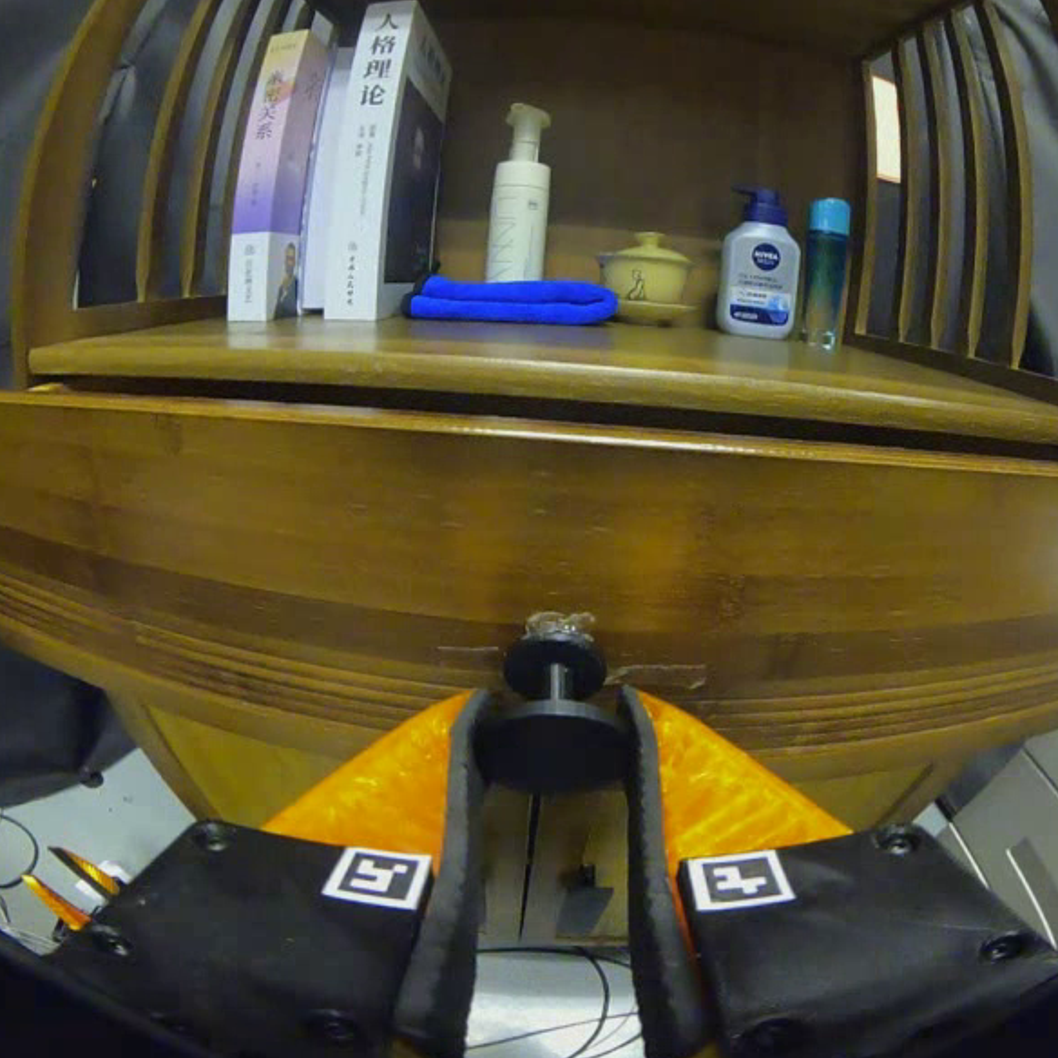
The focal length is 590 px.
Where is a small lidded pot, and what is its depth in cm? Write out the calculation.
Pixel: (651, 274)
Opposite edges: (600, 278), (689, 278)
Apparent size = 689 - 600 = 89 px
Actual size ~ 6.8 cm
Distance = focal length * actual size / apparent size = 590 * 6.8 / 89 = 45.1 cm
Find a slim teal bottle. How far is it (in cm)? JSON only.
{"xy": [828, 267], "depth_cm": 42.4}
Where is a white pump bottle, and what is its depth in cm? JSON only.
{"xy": [520, 196], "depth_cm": 39.8}
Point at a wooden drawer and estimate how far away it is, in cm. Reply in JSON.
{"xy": [557, 535], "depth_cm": 14.0}
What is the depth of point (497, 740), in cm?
11.5
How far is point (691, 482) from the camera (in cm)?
13.5
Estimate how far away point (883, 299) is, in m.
0.462
